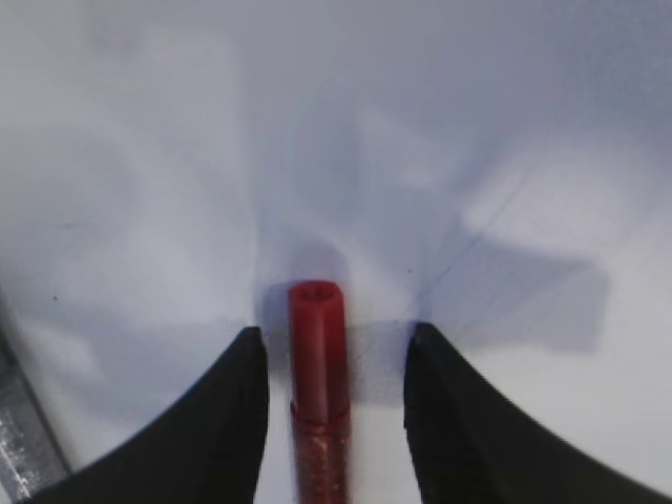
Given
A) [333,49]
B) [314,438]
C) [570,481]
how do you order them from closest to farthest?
[570,481], [333,49], [314,438]

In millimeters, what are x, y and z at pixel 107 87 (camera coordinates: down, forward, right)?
(-29, 105, -46)

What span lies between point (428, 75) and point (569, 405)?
83mm

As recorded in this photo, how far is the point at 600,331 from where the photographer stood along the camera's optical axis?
0.368 feet

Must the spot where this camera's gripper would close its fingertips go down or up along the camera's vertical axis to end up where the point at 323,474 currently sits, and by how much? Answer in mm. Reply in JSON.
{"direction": "down", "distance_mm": 31}

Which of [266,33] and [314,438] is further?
[314,438]

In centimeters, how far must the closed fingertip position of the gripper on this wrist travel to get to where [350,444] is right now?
2.6

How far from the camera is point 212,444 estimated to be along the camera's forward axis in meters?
0.072

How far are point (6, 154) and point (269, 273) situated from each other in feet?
0.205

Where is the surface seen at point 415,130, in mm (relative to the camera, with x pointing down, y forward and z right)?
(-20, 100, 15)

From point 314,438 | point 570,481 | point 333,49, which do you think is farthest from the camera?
point 314,438

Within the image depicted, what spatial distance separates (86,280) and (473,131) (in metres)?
0.094

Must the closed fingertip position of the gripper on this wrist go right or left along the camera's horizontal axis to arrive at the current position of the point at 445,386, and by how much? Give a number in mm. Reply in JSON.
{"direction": "right", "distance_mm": 20}

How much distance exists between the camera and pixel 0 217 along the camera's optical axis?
120 millimetres

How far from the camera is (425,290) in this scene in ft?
0.373

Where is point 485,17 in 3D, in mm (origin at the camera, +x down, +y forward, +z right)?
(-38, 91, 26)

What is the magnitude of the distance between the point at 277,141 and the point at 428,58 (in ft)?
0.109

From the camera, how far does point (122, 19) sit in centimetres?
9.9

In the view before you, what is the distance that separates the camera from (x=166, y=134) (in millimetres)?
107

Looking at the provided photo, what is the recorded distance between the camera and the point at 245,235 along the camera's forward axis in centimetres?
11.4

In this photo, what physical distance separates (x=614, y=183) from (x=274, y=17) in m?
0.072

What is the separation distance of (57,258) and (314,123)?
70 millimetres

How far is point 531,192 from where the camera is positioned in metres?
0.102

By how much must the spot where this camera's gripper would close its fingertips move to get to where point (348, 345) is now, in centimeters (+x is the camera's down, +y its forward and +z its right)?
(0.2, 0.1, 0.3)

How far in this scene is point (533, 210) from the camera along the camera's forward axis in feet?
0.340

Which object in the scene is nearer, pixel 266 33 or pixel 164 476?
pixel 164 476

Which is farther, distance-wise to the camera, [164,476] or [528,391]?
[528,391]
